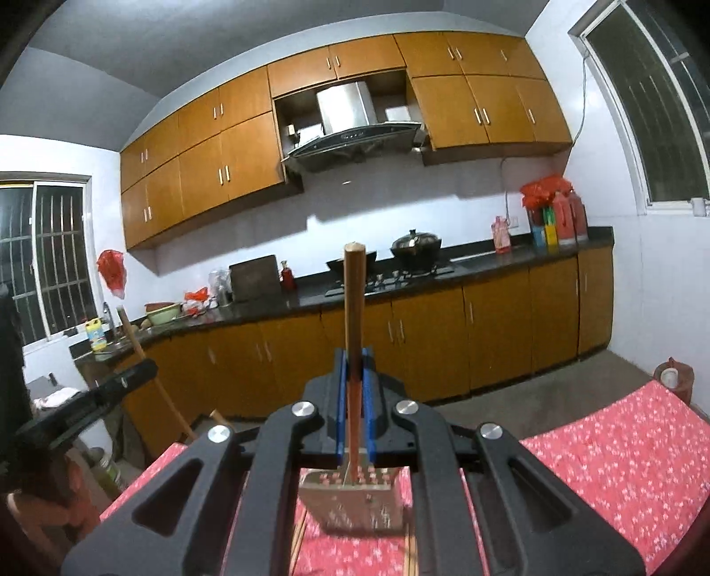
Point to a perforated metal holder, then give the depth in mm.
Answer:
(352, 501), 255 mm

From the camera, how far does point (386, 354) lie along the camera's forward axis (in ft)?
4.685

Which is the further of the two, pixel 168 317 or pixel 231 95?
pixel 168 317

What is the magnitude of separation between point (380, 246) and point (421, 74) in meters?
1.249

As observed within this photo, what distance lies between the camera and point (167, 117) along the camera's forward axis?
150.1cm

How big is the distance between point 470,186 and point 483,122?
0.520m

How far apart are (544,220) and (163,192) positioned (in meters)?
2.858

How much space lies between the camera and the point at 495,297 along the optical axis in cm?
131.4

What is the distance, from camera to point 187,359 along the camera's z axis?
5.214 ft

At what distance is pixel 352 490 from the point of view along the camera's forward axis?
0.805 ft

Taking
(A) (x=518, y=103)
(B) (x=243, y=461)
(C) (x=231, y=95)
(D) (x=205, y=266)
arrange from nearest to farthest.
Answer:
(B) (x=243, y=461) → (A) (x=518, y=103) → (C) (x=231, y=95) → (D) (x=205, y=266)

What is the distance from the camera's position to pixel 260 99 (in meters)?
1.429

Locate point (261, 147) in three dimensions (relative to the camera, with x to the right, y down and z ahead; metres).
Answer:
(-0.588, -0.898, 1.494)

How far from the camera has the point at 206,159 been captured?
1.542 meters

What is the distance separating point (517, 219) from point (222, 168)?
2.134m

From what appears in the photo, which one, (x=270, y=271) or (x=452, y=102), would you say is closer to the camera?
(x=452, y=102)

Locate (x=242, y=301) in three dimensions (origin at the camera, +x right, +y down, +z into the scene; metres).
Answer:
(-0.859, 0.091, 1.985)

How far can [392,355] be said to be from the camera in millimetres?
1425

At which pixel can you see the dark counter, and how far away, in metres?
[510,262], 1.324 metres
